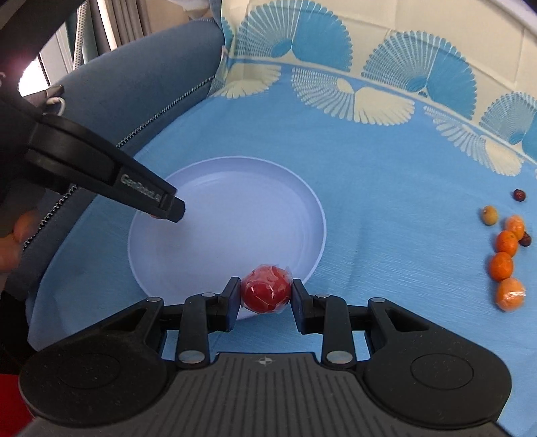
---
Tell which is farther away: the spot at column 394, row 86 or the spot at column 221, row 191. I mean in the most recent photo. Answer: spot at column 394, row 86
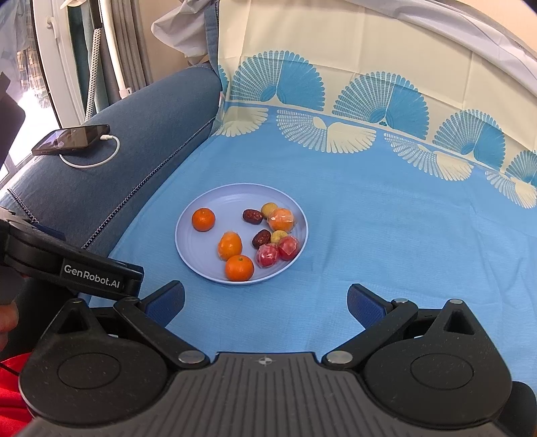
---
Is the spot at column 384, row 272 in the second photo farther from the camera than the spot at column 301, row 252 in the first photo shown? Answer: Yep.
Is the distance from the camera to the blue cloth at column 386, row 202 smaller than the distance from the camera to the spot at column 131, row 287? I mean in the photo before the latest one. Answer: Nope.
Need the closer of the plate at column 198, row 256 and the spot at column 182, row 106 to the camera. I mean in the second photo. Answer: plate at column 198, row 256
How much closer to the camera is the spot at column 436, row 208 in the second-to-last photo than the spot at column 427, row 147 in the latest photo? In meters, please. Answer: 0.297
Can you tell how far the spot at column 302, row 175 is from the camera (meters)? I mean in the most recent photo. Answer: 0.499
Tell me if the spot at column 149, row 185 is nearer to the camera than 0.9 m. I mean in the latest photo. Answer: Yep.
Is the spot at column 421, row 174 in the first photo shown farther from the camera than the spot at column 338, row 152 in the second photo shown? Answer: Nope.
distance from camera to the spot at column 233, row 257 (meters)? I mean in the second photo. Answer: 0.328
